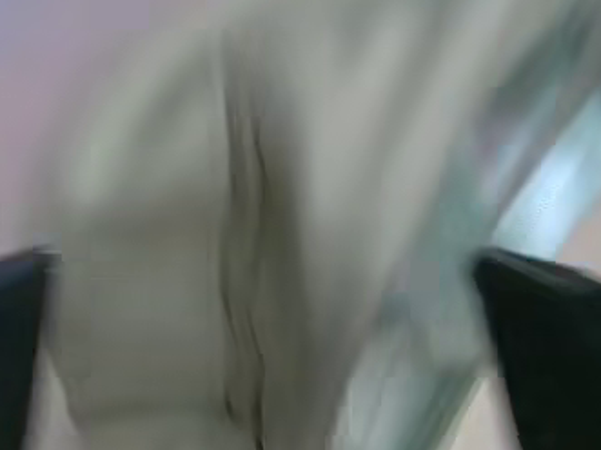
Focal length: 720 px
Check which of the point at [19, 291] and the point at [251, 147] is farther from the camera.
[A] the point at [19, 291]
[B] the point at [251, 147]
[B] the point at [251, 147]
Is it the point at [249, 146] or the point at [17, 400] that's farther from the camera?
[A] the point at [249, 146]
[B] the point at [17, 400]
[A] the point at [249, 146]
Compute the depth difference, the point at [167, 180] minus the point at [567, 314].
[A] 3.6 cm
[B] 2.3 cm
[A] 3.6 cm
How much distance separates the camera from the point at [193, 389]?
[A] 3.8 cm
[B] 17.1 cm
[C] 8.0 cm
[B] 17.1 cm
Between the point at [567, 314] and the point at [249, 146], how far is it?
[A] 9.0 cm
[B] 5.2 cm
[B] 5.2 cm
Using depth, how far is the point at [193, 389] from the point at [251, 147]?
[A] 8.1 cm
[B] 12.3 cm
[A] 8.1 cm
